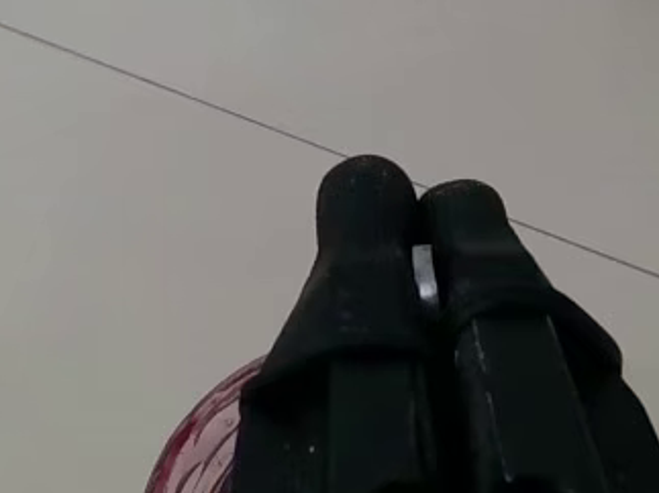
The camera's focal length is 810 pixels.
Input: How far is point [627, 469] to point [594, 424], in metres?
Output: 0.004 meters
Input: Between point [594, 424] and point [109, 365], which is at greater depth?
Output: point [109, 365]
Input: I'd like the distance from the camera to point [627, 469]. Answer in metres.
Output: 0.062 meters
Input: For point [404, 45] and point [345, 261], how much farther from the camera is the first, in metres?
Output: 0.254 meters
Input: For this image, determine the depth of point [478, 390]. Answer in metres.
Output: 0.063 meters
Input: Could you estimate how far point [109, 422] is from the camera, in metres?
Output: 0.235 meters
